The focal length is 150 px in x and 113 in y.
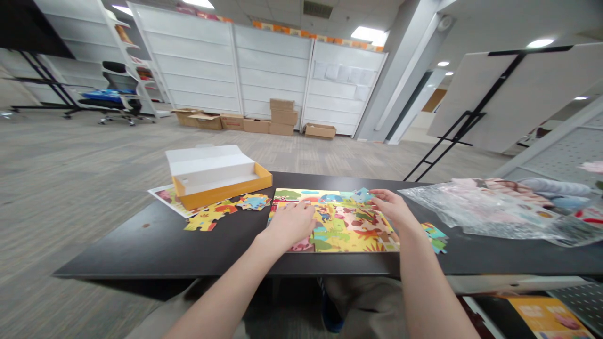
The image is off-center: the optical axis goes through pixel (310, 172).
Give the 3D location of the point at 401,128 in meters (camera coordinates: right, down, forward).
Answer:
(1.890, -1.199, 3.029)

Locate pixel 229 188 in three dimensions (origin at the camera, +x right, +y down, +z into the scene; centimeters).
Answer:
(-21.3, 5.8, 38.2)

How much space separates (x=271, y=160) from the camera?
1.742 m

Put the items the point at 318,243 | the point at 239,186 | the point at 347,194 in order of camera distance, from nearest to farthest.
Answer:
the point at 318,243
the point at 239,186
the point at 347,194

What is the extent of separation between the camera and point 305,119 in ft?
9.365

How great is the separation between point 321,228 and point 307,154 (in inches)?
70.04

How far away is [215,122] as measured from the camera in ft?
8.017

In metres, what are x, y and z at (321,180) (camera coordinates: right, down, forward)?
(0.123, 0.120, 1.644)

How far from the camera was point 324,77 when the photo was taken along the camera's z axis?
2358mm

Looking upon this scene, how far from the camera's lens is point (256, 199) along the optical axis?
40.0 cm

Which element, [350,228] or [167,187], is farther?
[167,187]

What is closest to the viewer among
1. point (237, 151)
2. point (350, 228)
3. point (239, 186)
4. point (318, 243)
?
point (318, 243)

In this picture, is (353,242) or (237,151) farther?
(237,151)

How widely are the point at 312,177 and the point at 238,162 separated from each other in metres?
1.159

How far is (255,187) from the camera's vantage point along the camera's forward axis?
429mm

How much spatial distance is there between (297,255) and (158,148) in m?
2.185

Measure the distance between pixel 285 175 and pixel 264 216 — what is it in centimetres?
118.3

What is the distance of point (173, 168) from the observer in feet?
1.342

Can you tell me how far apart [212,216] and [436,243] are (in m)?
0.543

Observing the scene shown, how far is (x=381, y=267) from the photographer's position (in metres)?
0.305

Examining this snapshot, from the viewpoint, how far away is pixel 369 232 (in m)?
0.350

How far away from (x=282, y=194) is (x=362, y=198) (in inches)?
9.11

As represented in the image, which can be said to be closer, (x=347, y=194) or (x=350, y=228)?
(x=350, y=228)
